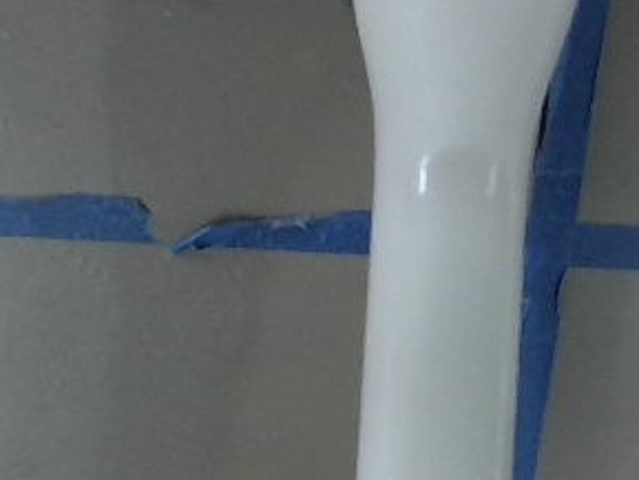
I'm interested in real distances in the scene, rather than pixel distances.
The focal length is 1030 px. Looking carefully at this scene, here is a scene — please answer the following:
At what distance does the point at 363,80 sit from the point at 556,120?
0.039 meters

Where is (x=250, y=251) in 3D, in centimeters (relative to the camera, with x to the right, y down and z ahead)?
(-1.4, 0.2, 21.4)

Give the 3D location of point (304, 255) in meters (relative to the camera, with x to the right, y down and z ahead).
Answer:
(-0.003, 0.003, 0.214)

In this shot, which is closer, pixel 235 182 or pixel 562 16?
pixel 562 16

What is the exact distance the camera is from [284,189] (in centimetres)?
21.0

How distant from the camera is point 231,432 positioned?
0.742 feet

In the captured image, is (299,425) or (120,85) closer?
(120,85)

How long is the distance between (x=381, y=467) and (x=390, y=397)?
1.1 centimetres

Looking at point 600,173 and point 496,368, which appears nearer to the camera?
point 496,368

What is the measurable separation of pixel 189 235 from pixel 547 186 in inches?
2.91

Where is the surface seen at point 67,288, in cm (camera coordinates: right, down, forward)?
(-5.3, 1.0, 21.5)

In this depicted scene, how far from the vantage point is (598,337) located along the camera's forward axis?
0.222 metres

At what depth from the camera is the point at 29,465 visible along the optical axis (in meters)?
0.227

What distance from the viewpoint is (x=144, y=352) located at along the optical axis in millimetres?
220

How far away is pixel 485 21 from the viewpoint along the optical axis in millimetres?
155

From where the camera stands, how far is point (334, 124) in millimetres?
206

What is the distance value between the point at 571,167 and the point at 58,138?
0.339 ft

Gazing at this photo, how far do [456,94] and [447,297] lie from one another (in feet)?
0.101

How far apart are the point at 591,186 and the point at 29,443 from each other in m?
0.133

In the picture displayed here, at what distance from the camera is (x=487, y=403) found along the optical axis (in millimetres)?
155

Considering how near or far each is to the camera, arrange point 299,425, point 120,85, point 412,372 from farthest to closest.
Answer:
point 299,425
point 120,85
point 412,372

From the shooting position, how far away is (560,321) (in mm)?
220

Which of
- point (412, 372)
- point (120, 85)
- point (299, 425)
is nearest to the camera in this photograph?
point (412, 372)
